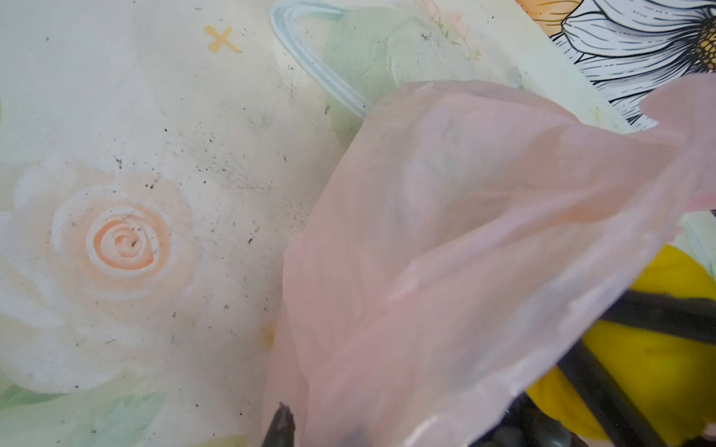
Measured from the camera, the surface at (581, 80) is 49.2 cm away.
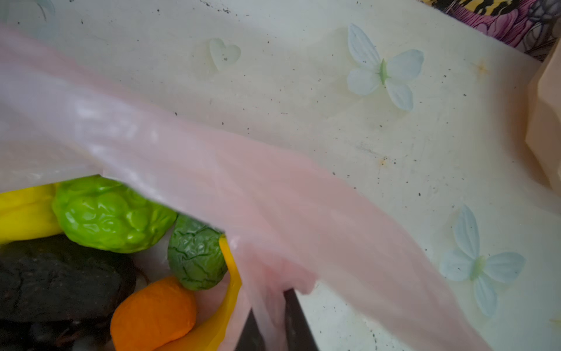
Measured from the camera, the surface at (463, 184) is 23.8 cm away.
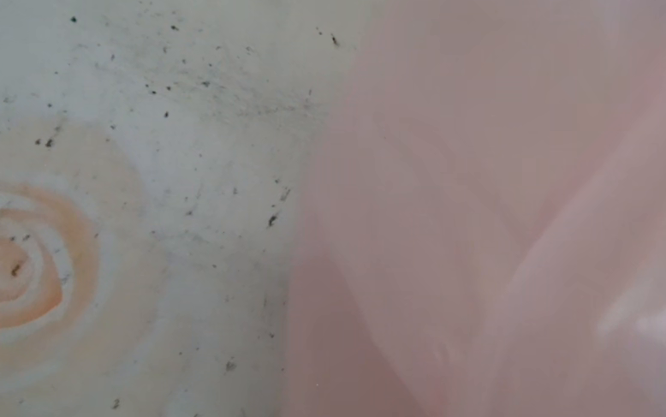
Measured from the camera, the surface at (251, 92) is 17.4 cm away.
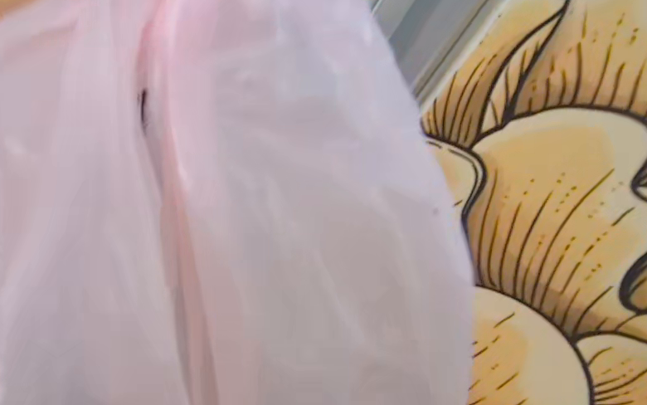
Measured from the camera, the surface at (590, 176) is 26.7 cm away.
